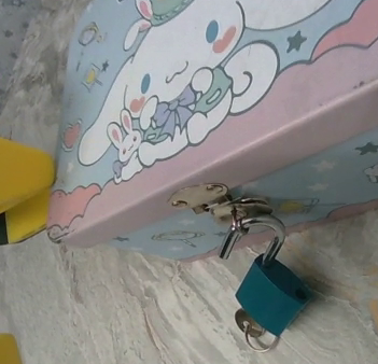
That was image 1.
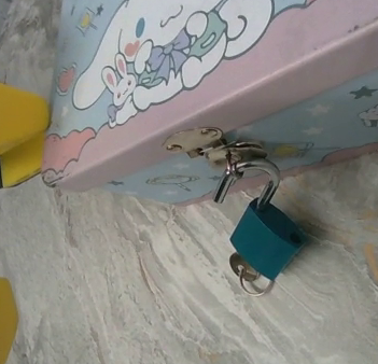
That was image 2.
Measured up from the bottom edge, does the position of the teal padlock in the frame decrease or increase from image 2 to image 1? decrease
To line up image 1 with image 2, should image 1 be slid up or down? up
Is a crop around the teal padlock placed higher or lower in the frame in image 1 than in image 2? lower
